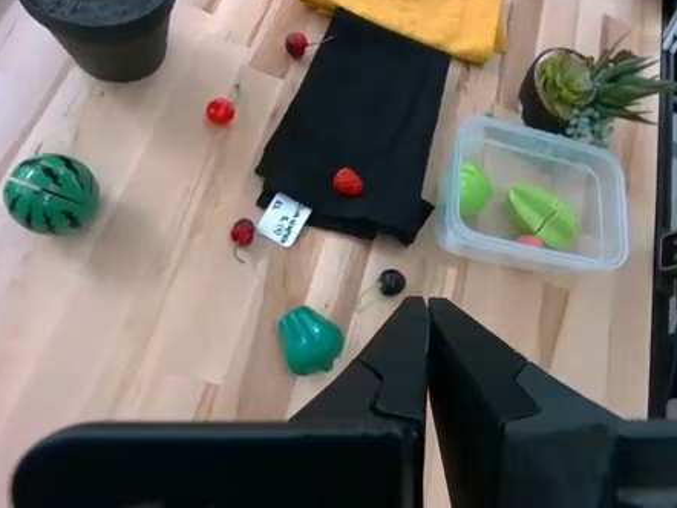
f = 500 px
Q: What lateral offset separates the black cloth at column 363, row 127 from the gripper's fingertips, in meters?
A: Left: 0.038 meters
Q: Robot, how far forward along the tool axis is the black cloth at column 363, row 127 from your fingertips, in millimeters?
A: 415 millimeters
